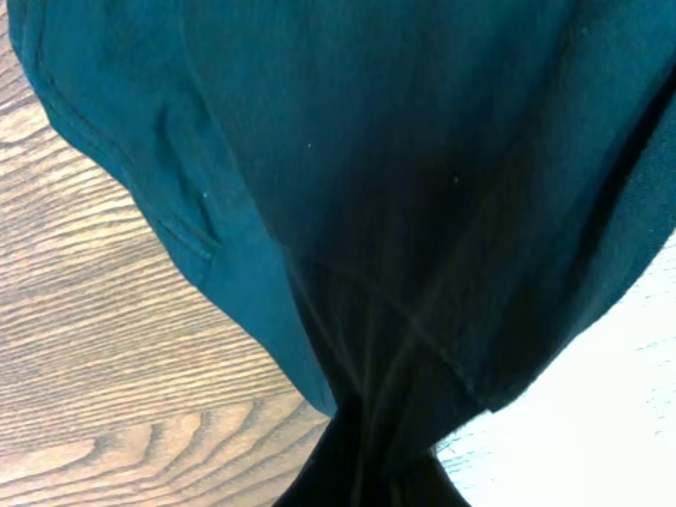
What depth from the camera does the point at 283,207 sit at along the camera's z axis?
0.635ft

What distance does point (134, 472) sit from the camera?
0.263 metres

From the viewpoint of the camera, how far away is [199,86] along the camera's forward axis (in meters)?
0.189

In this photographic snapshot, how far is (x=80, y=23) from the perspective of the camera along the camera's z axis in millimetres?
189

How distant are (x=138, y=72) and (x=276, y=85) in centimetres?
5.9

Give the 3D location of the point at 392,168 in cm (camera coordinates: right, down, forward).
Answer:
(2.2, -3.3, 17.9)

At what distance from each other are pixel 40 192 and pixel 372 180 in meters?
0.152

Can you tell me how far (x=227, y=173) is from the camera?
0.196 metres

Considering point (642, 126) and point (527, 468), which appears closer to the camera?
point (642, 126)

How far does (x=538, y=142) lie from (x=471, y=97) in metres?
0.030

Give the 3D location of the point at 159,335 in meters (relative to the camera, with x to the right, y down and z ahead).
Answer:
(-0.085, 0.040, 0.229)

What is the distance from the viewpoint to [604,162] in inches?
6.14

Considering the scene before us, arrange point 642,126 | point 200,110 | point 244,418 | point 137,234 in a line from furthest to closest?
point 244,418 → point 137,234 → point 200,110 → point 642,126

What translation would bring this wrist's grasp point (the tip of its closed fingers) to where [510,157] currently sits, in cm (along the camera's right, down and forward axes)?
(5.7, -7.0, 7.0)

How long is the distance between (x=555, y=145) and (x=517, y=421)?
123mm

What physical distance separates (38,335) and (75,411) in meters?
0.046

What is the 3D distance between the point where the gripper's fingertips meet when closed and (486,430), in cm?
13.6

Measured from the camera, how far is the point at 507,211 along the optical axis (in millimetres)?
168

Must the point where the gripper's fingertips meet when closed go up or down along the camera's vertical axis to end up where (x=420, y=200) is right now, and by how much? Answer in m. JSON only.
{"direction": "up", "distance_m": 0.055}

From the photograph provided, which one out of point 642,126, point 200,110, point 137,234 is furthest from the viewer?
point 137,234

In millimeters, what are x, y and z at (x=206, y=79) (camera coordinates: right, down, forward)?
(-52, -69, 187)

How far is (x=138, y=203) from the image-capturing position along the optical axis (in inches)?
8.10

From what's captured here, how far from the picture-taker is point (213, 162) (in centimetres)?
19.6

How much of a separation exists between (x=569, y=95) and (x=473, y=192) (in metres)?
0.047

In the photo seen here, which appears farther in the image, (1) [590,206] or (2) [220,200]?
(2) [220,200]

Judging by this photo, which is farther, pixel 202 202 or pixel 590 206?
pixel 202 202

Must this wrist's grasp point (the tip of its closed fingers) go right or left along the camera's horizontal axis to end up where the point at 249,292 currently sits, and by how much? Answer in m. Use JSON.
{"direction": "left", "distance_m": 0.046}
